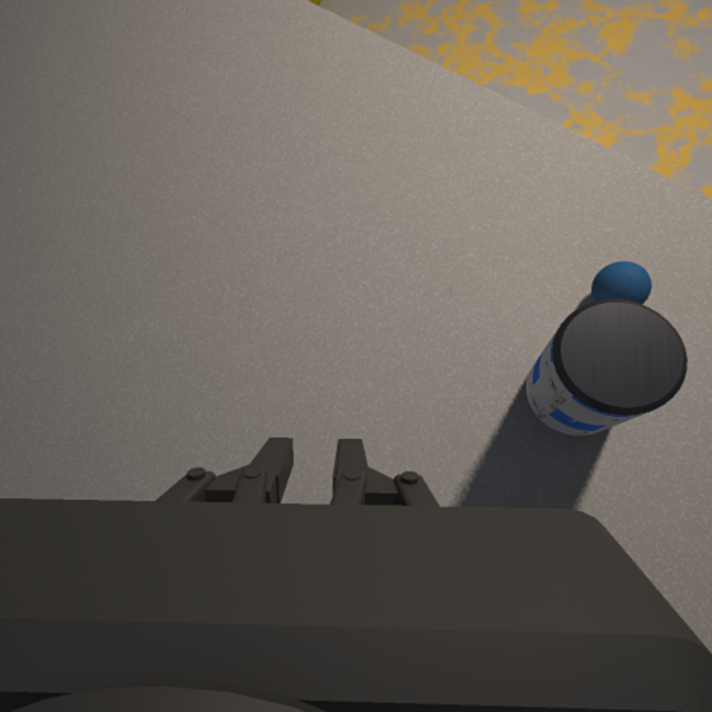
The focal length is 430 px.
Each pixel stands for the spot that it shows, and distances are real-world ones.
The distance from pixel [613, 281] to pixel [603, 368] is 12.1 centimeters.
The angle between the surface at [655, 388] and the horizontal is 0°.
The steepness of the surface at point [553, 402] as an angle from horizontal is 90°.
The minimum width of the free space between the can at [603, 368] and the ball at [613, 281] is 3.4 centimeters.
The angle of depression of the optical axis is 69°.
